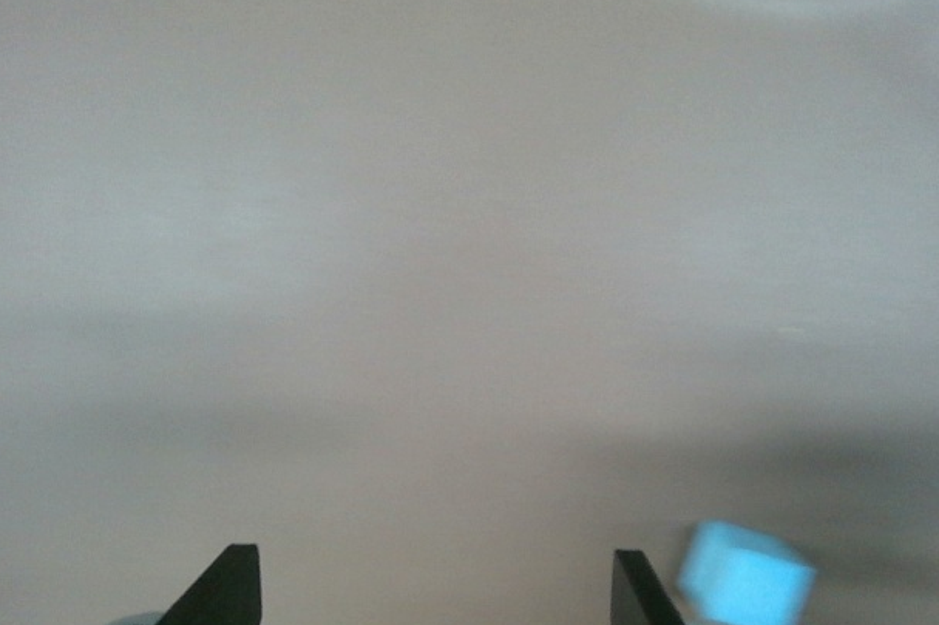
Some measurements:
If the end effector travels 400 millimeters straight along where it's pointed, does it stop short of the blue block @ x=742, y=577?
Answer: No.
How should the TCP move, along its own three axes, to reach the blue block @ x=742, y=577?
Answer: 0.214 meters right / 0.131 meters down / 0.279 meters forward.
